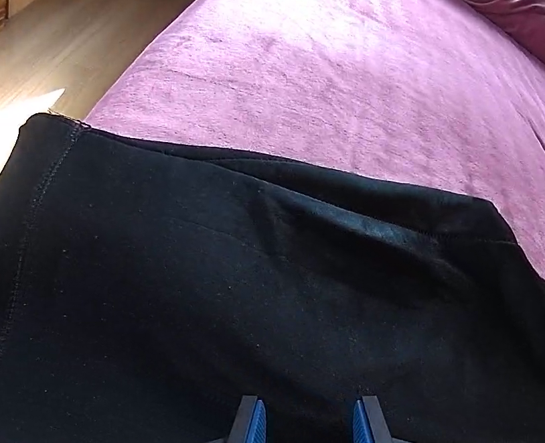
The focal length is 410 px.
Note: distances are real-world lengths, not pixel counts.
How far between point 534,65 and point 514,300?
0.91m

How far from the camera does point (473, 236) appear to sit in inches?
10.02

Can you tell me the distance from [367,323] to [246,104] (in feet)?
0.64

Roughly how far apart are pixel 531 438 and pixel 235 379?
0.20 m

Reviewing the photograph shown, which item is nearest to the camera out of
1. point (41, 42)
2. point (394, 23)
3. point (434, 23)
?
point (394, 23)

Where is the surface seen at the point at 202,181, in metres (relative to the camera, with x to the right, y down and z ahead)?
(-0.038, -0.022, 0.218)

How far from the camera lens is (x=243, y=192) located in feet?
0.73

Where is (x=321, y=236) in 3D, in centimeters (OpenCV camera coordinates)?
(2.7, 0.8, 22.3)

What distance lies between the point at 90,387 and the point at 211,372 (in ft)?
0.17

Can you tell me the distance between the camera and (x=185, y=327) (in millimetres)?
166

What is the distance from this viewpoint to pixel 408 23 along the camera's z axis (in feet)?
1.85

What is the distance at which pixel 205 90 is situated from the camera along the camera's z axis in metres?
0.31

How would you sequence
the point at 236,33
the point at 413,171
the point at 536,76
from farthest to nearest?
the point at 536,76 → the point at 236,33 → the point at 413,171

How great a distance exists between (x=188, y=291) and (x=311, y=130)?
187 millimetres

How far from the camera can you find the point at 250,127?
30.0 cm

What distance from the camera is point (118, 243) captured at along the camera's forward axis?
0.18 metres

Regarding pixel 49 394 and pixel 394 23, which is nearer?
pixel 49 394

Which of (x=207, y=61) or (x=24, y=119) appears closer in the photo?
(x=207, y=61)

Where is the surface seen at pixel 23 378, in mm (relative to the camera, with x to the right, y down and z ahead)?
(-106, 59, 138)

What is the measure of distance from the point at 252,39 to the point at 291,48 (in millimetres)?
41

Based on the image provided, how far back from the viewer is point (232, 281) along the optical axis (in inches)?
7.34

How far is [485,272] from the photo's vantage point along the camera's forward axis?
0.25 m

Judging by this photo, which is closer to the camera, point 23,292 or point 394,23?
point 23,292
